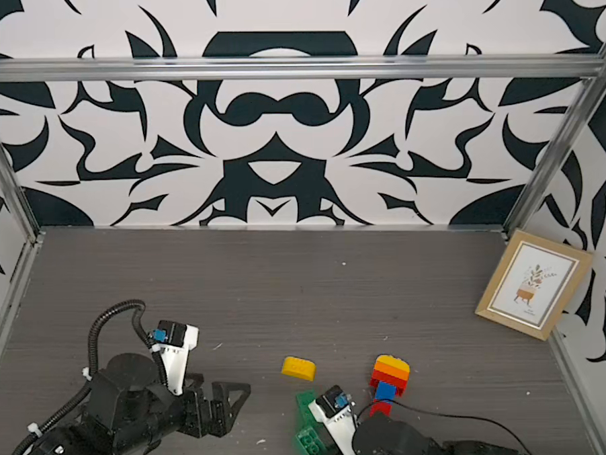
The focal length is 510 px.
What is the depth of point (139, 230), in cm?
123.1
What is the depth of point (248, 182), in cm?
116.6
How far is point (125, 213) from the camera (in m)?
1.24
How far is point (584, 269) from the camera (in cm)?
96.7
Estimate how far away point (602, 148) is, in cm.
96.7
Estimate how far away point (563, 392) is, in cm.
97.2
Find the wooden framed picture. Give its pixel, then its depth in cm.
(536, 278), 100.9 cm
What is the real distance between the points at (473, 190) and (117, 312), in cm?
97.0
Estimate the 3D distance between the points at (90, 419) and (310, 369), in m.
0.52
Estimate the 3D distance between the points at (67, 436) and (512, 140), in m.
1.04
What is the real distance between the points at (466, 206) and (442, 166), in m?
0.14
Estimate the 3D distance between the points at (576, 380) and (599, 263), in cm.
24.6
